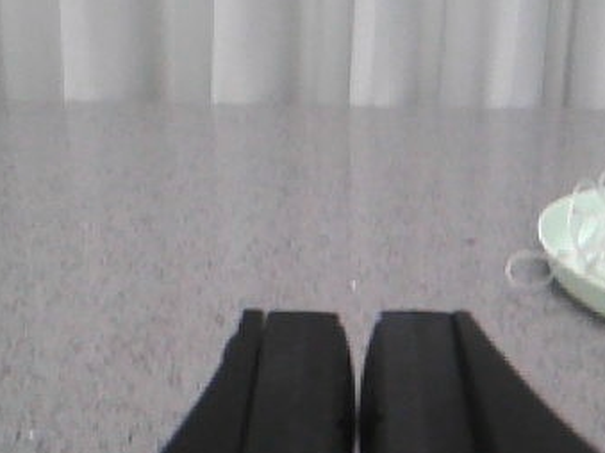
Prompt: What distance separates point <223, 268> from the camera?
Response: 44.8cm.

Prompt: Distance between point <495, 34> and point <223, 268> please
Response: 44.8cm.

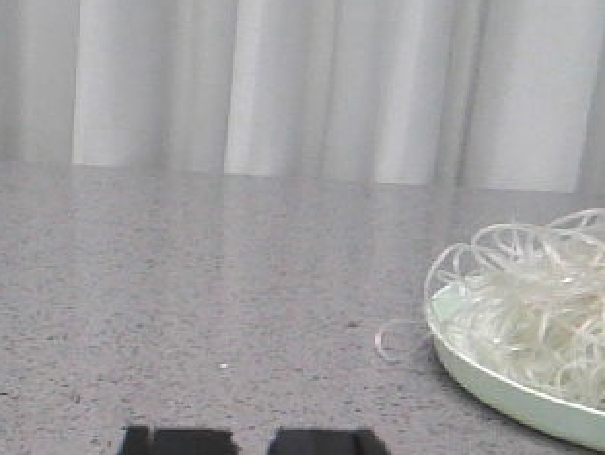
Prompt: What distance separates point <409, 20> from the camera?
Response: 78.9cm.

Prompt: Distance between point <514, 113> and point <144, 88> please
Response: 31.4cm.

